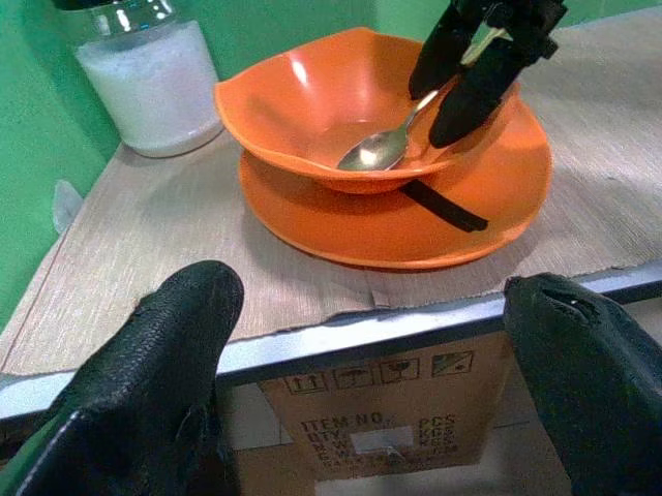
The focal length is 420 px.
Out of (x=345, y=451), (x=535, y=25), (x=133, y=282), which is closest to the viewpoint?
(x=535, y=25)

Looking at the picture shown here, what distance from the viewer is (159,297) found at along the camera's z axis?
3.03 inches

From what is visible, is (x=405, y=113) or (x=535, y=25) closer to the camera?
(x=535, y=25)

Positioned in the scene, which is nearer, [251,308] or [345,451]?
[251,308]

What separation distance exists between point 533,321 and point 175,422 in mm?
71

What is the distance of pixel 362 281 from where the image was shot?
9.49 inches

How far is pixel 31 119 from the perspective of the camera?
30.4cm

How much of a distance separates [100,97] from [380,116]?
23.3 cm

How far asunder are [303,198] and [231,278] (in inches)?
7.63

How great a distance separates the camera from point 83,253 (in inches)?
11.68

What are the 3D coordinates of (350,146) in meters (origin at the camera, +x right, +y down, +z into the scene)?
(0.013, -0.080, 0.324)

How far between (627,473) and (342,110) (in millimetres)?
318

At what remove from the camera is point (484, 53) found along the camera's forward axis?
231 mm

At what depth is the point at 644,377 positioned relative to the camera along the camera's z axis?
60 mm

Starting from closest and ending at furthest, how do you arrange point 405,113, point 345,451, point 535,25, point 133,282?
point 535,25 → point 133,282 → point 405,113 → point 345,451

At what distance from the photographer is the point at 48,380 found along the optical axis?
23.2cm

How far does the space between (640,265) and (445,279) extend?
10.2cm

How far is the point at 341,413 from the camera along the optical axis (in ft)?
1.858

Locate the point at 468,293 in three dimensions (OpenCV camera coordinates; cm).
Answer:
(7.1, 2.3, 22.4)

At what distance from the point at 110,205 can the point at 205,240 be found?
0.344 feet

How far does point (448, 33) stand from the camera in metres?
0.269

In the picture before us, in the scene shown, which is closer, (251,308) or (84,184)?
(251,308)

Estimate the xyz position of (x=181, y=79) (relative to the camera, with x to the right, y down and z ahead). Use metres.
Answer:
(-0.128, -0.144, 0.353)
